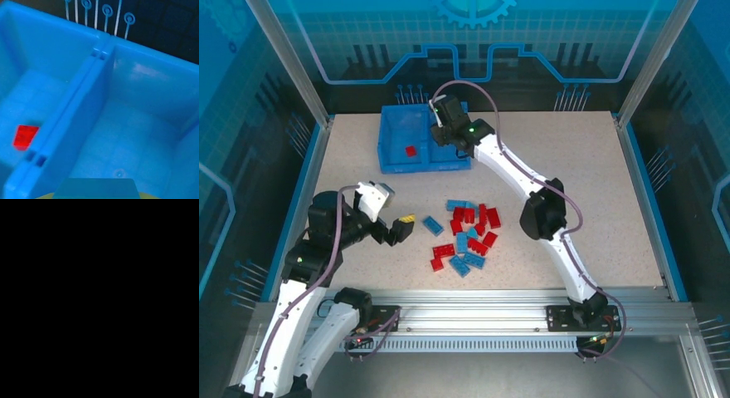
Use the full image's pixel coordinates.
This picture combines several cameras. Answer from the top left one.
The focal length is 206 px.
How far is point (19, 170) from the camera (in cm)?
17.3
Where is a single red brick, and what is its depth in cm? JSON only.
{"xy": [26, 136], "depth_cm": 28.3}
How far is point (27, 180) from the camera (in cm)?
17.1
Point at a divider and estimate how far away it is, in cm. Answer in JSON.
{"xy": [75, 109], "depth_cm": 20.3}
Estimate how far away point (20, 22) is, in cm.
28.1
